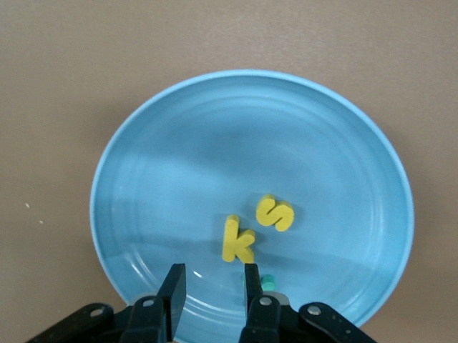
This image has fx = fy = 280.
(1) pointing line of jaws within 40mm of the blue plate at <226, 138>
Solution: No
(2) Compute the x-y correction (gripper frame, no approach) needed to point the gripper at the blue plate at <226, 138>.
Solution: Right 7mm / up 83mm
